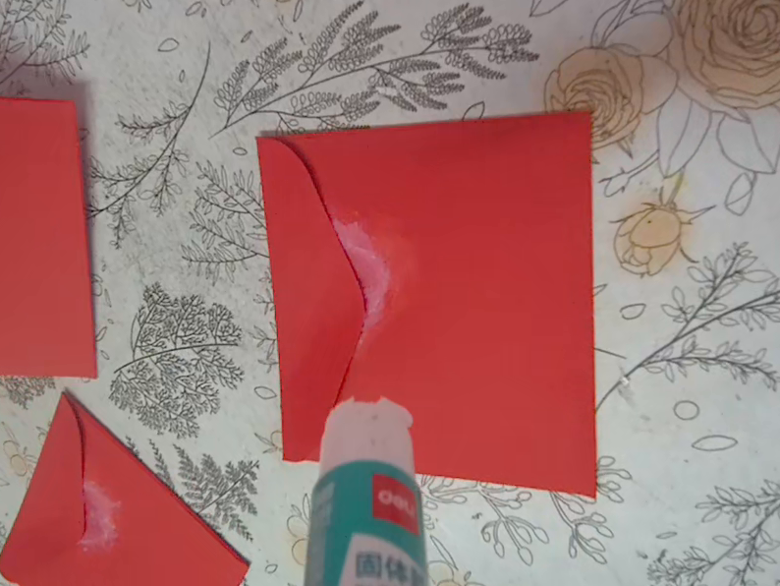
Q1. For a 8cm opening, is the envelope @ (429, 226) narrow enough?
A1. no

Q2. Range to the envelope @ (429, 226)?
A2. 20.6cm

